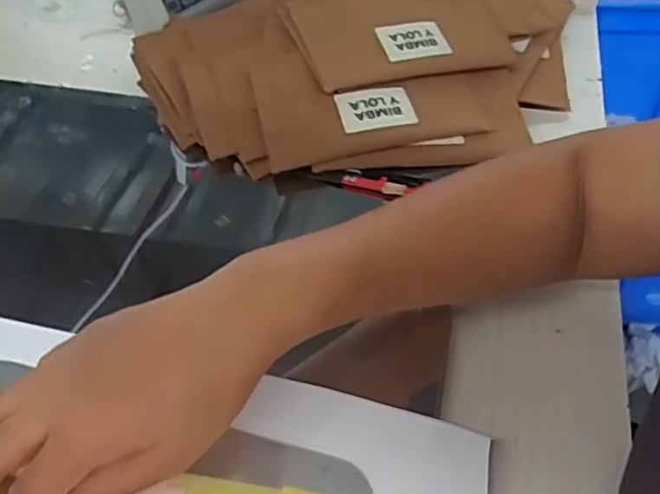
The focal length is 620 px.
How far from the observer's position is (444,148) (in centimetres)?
47.4

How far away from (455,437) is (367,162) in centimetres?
21.3

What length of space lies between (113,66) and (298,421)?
424 millimetres

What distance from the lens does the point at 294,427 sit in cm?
35.7

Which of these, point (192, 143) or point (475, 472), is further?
point (192, 143)

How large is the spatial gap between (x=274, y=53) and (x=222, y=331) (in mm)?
304

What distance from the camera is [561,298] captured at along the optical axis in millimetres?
407

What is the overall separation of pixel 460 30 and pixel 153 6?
0.896 ft

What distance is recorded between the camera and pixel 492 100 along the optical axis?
50.7cm

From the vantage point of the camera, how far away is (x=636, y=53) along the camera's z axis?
0.760 m

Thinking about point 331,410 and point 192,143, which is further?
point 192,143

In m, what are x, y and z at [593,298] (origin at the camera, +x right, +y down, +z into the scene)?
(0.174, 0.033, 0.401)

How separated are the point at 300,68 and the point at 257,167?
3.66 inches

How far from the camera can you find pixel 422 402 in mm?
390

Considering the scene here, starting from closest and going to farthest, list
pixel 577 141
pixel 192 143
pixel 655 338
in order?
pixel 577 141
pixel 192 143
pixel 655 338

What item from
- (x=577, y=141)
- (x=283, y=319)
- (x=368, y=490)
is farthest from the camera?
(x=577, y=141)

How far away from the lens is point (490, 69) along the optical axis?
0.525 m

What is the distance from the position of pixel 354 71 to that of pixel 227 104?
10.6 cm

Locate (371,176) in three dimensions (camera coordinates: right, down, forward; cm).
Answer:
(3.3, -5.4, 46.7)

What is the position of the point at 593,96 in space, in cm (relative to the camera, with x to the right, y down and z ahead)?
(24.6, -14.0, 55.0)

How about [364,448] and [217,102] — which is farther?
[217,102]

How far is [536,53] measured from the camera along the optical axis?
0.559 meters

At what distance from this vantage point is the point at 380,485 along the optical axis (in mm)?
334
